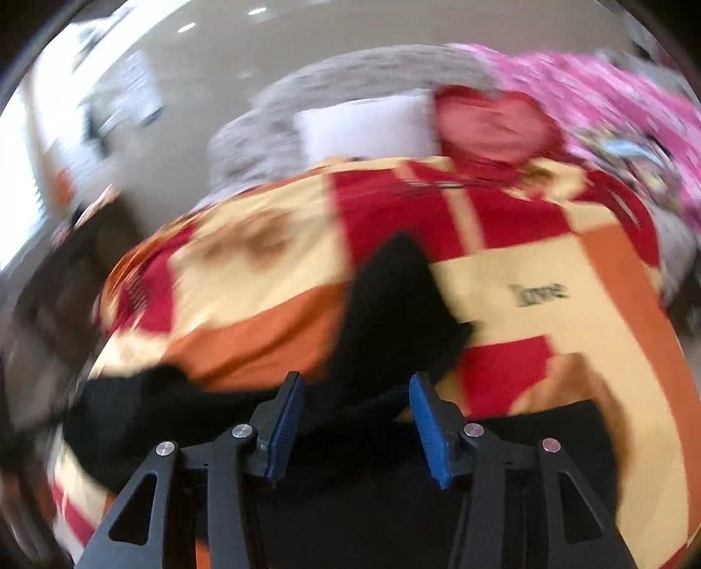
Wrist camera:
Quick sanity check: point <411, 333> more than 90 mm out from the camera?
yes
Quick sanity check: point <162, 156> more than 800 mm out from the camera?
yes
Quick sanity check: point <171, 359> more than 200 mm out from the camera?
yes
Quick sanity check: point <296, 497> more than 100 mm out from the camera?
yes
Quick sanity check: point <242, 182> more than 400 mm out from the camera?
yes
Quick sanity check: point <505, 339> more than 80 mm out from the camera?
yes
